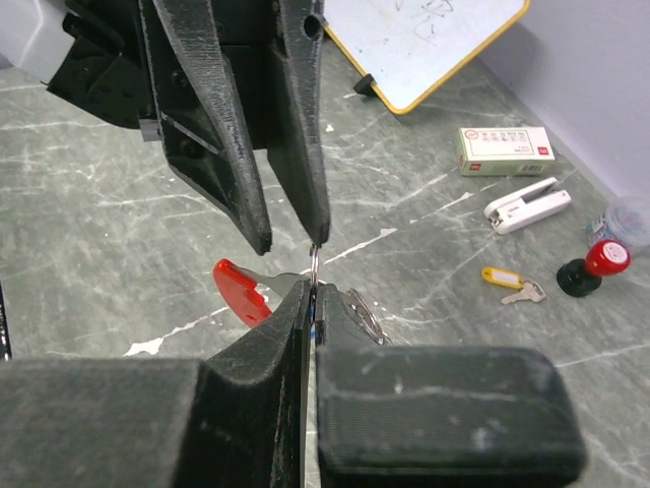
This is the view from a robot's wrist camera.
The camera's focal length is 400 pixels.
The scene depth at the yellow-tagged key at (511,285) is 450 millimeters.
The scene depth at the worktop at (122,142) is 536 millimeters.
Pixel (559,228) sits 494 millimeters from the camera.
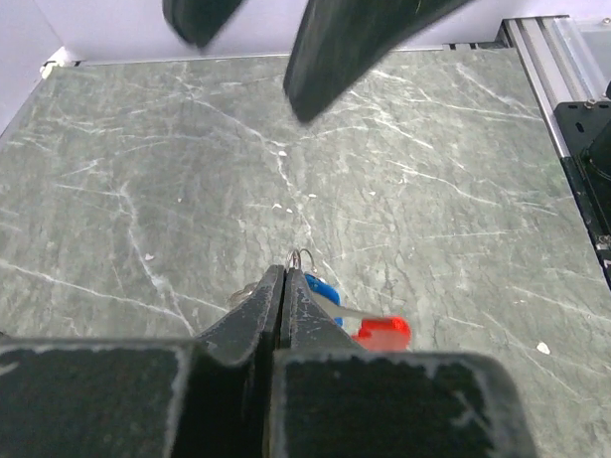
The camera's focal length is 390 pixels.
The scene depth at pixel (36,217) is 453 millimeters.
The scene depth at pixel (579,17) is 569 millimeters.
Pixel (577,174) sits 422 millimeters from the camera.
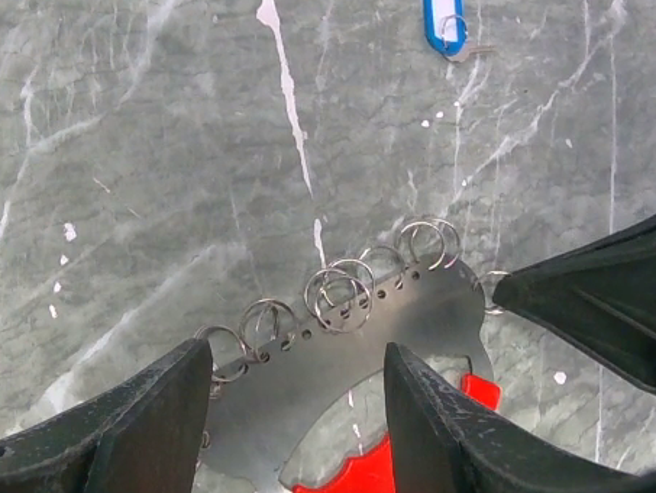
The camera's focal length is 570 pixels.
The scene depth at the flat silvery crescent plate at (349,348) is 244 millimeters.
The scene depth at the blue-headed key at (442,12) is 305 millimeters.
Pixel (122,308) sits 215 millimeters from the camera.
